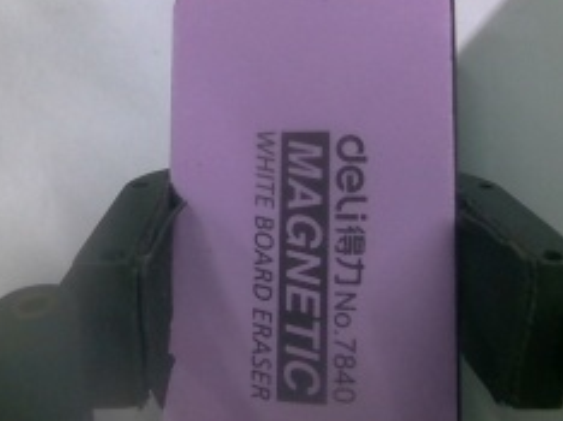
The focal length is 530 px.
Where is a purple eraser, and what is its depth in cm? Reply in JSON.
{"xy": [313, 381], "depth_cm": 7.5}
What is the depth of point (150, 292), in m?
0.069
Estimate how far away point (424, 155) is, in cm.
7.6
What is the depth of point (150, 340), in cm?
6.9
